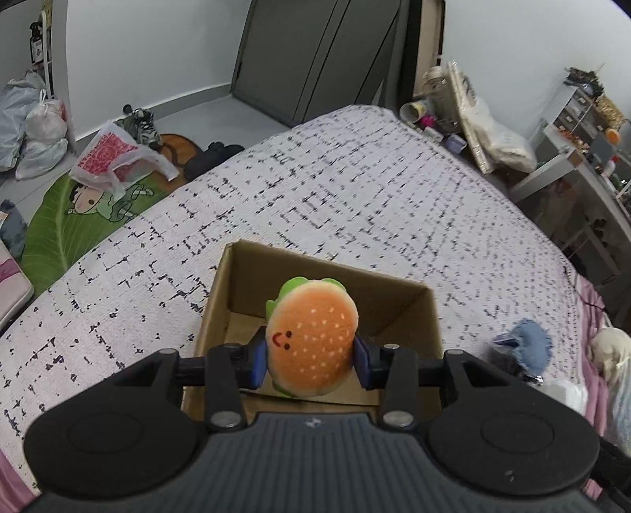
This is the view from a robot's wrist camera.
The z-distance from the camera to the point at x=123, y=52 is 71.9 centimeters.
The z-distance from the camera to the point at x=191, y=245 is 27.8 centimeters.
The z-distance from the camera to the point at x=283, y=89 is 126.4 centimeters.
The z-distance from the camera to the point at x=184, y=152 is 102.5 centimeters.
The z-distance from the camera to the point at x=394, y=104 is 73.3 centimeters.
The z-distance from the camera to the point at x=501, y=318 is 34.5 centimeters.
